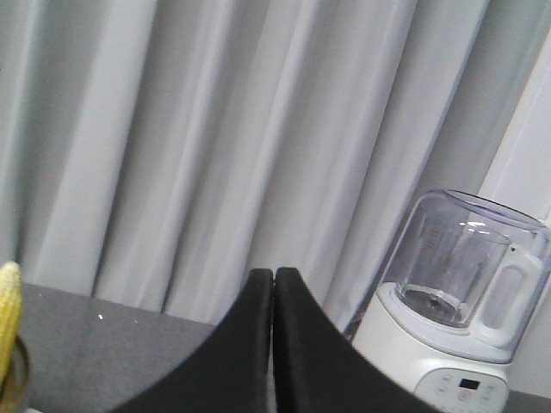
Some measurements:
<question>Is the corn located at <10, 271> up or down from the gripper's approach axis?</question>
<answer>down</answer>
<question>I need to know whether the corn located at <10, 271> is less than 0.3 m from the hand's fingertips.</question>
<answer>no</answer>
